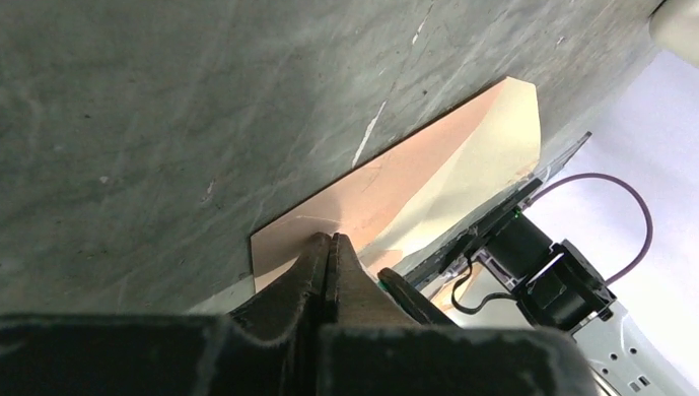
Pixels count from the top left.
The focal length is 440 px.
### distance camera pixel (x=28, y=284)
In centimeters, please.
Approximately 7.1 centimeters

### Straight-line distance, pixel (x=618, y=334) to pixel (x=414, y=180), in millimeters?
Approximately 381 millimeters

